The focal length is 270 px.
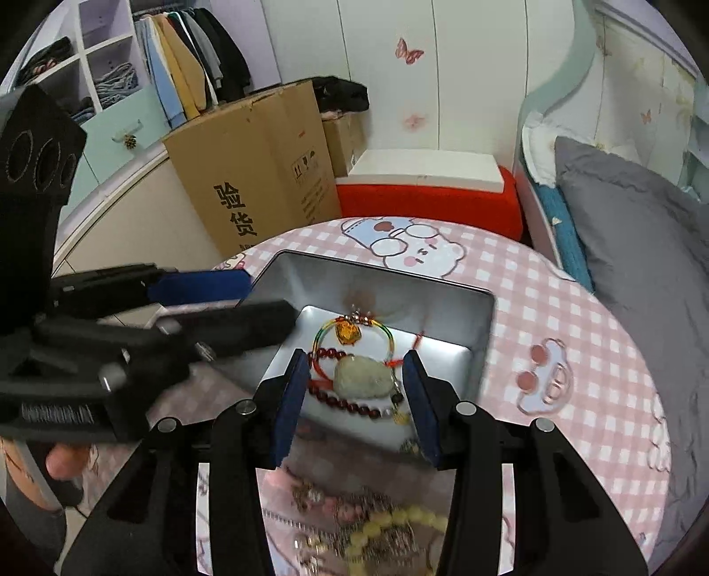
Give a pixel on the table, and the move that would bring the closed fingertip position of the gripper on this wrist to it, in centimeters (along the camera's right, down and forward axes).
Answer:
[576,319], offset (19.2, -1.0, 4.9)

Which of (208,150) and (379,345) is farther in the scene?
(208,150)

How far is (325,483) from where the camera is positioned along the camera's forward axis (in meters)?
0.140

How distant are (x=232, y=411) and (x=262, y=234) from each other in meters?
0.880

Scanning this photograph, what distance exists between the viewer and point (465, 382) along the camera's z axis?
0.538ft

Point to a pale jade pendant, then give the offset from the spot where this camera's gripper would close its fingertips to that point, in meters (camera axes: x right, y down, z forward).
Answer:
(361, 377), offset (0.004, 0.021, 0.042)

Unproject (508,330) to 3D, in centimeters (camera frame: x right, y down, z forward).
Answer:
(12.1, 3.2, 18.7)

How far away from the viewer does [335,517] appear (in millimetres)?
123

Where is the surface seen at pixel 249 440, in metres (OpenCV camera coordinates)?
(-0.029, 0.043, 0.065)

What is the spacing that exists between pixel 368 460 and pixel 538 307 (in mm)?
178

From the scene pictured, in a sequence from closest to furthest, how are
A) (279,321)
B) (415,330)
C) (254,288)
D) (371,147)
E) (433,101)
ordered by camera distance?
(279,321), (254,288), (415,330), (433,101), (371,147)

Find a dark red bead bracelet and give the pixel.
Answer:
[355, 406]

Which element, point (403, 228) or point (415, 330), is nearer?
point (415, 330)

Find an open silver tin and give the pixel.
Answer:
(483,341)

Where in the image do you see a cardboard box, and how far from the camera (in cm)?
(253, 169), 67.8 cm

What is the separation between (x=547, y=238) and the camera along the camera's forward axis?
2.267 feet

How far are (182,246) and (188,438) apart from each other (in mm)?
1026

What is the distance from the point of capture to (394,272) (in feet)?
0.509

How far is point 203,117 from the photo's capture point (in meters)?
0.679

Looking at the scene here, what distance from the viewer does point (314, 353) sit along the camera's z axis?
19.7 cm

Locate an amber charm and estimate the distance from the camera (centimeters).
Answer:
(348, 333), 20.1 centimeters

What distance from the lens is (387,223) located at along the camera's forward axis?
0.944 feet

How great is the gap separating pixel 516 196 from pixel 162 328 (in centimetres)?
118.1
